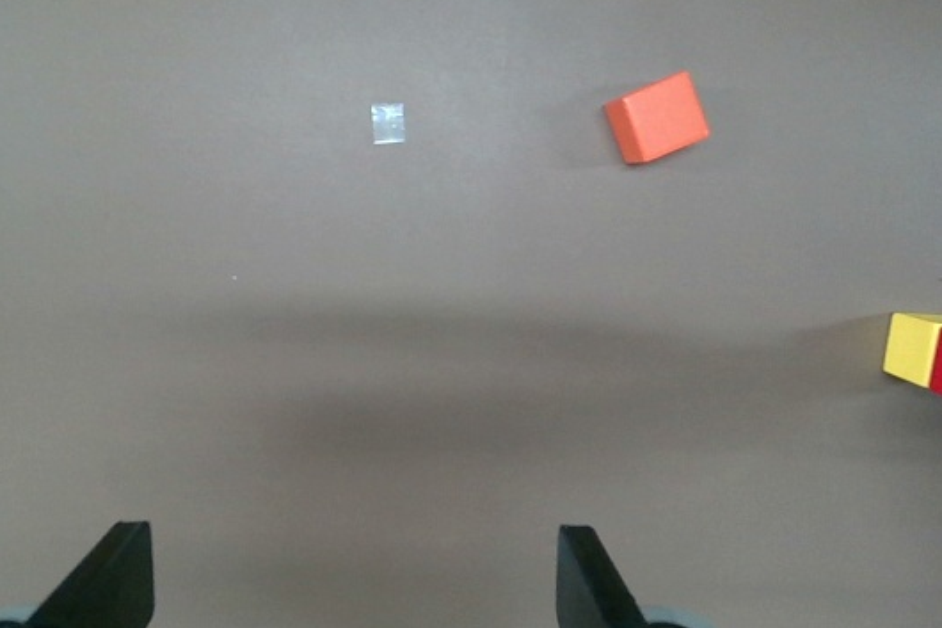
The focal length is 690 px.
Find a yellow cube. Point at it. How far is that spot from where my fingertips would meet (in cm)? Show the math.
Where the fingertips would meet: at (356, 540), depth ~ 16.4 cm
Yellow cube: at (914, 333), depth ~ 52.0 cm
Ahead = object depth - fingertip depth = 52.0 - 16.4 = 35.6 cm
Right of the fingertips ~ 40.2 cm
Down from the fingertips ~ -2.1 cm
Distance = sqrt(ahead**2 + right**2 + down**2) = sqrt(35.6**2 + 40.2**2 + (-2.1)**2) = 53.7 cm
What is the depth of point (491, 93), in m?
0.526
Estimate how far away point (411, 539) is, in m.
0.578
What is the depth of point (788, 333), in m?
0.547
